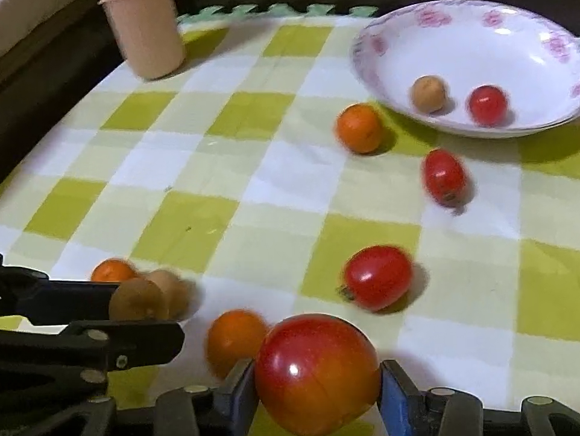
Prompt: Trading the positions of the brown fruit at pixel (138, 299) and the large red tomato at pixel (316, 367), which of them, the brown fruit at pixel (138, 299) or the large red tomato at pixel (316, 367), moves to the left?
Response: the large red tomato

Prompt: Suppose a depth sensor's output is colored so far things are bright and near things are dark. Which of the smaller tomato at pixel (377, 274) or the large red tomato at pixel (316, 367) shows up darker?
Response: the large red tomato

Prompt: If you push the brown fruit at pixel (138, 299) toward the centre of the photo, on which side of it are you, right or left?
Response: left

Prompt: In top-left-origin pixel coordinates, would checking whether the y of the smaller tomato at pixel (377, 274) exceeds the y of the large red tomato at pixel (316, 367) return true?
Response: no

